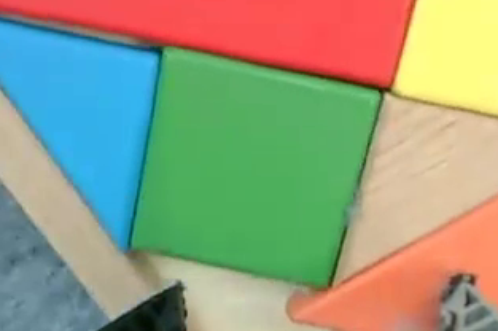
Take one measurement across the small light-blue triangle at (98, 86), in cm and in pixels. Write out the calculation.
Physical size: about 2.3 cm
Edge pixels: (35, 133), (148, 50)
Size in the image = sqrt((148 - 35)^2 + (133 - 50)^2) = 140 px
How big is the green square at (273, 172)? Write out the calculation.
Physical size: about 3.5 cm
Edge pixels: (148, 147), (356, 190)
Size in the image = sqrt((356 - 148)^2 + (190 - 147)^2) = 212 px
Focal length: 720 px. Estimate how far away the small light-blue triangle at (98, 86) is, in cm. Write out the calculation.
Depth = focal length * physical size / size in the image = 720 * 2.3 / 140 = 11.8 cm
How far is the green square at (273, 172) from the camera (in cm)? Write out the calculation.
Depth = focal length * physical size / size in the image = 720 * 3.5 / 212 = 11.9 cm
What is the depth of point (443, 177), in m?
0.117
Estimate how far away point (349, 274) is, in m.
0.124
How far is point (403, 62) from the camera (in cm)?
11.1
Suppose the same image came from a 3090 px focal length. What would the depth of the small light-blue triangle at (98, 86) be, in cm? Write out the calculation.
Depth = focal length * physical size / size in the image = 3090 * 2.3 / 140 = 50.8 cm
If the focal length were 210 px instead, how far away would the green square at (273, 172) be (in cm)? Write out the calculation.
Depth = focal length * physical size / size in the image = 210 * 3.5 / 212 = 3.5 cm
